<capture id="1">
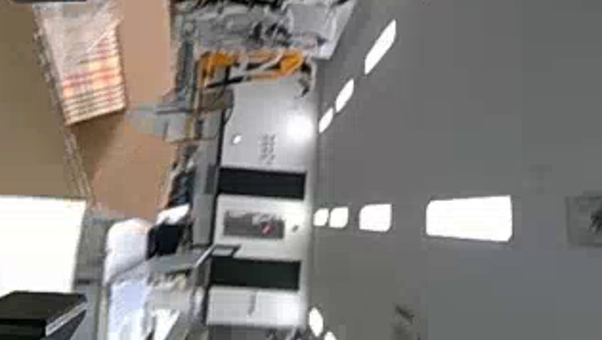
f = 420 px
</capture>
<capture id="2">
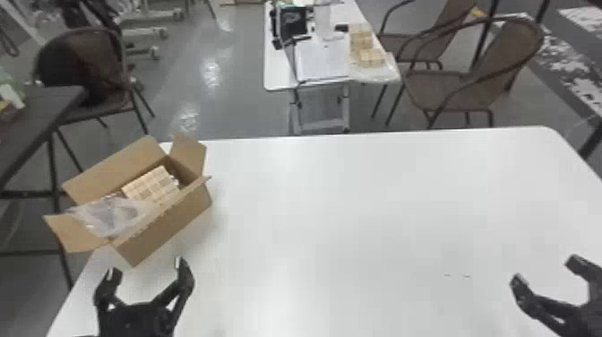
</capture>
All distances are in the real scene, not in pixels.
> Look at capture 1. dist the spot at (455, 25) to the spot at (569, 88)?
5.4 ft
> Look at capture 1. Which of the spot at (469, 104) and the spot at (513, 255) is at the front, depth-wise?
The spot at (513, 255)
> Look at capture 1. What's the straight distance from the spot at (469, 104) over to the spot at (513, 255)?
4.3 ft
